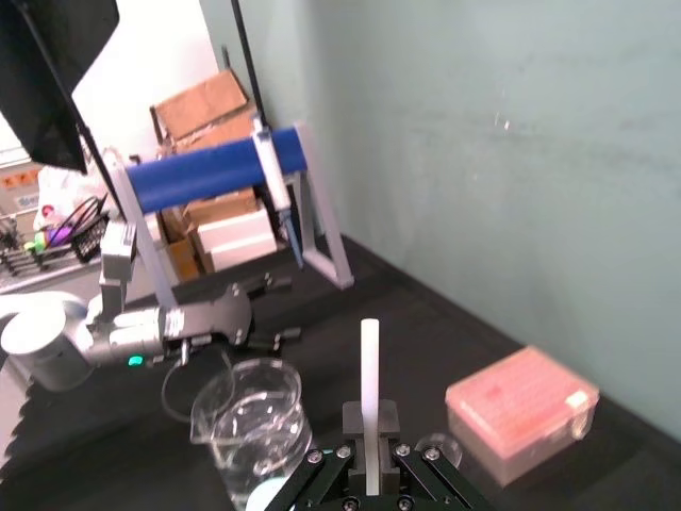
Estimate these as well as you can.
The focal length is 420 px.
Input: depth check: the spot at pixel (526, 35) vs the spot at pixel (272, 381), which is farther
Reply in plain English.
Output: That would be the spot at pixel (526, 35).
Input: is the spot at pixel (282, 404) nearer to camera compared to the spot at pixel (5, 259)
Write 1 for yes and 0 for no.
Output: 1
Input: How far off is the spot at pixel (282, 404) from the spot at pixel (637, 192)? A rough figure will do. Reply in plain English.
Output: Just about 59 centimeters.
Input: Assess if the spot at pixel (196, 49) is at a larger distance from the camera than the spot at pixel (637, 192). Write 1 for yes and 0 for no.
Output: 1
Input: What is the depth value of the spot at pixel (524, 442)? A rough figure will do. Reply in plain English.
Output: Roughly 36 centimeters from the viewpoint.
Input: How far do you reckon the spot at pixel (526, 35) is from the spot at pixel (524, 442)? A rough figure will do. Reply in plain English.
Output: Somewhere around 63 centimeters.
